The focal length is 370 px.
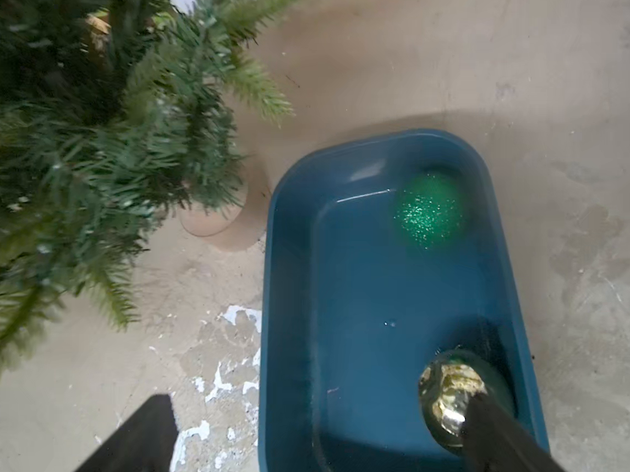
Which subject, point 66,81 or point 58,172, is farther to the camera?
point 66,81

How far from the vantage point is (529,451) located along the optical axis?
2.97 inches

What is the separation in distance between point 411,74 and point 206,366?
0.332 meters

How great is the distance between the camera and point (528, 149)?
30.7 cm

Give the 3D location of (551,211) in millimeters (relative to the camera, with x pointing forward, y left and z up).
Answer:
(286, -184, 19)

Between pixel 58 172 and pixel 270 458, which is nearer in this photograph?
pixel 58 172

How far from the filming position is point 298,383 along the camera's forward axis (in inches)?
11.52

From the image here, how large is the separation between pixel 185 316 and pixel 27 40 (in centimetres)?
26.0

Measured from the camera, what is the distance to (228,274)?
37.2 cm

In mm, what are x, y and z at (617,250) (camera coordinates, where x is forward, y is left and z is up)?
(264, -215, -9)

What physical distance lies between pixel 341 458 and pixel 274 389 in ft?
0.243

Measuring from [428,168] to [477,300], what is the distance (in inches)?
4.02

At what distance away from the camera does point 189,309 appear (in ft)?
1.230

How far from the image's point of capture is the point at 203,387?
345 millimetres

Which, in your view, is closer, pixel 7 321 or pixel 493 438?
pixel 493 438

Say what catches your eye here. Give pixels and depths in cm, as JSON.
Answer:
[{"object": "green glitter ball", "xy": [428, 211], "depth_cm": 27.5}, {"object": "small gold ball", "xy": [448, 394], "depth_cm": 23.1}]

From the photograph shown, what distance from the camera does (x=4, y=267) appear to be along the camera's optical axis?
0.158 metres

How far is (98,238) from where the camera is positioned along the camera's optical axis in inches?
6.53
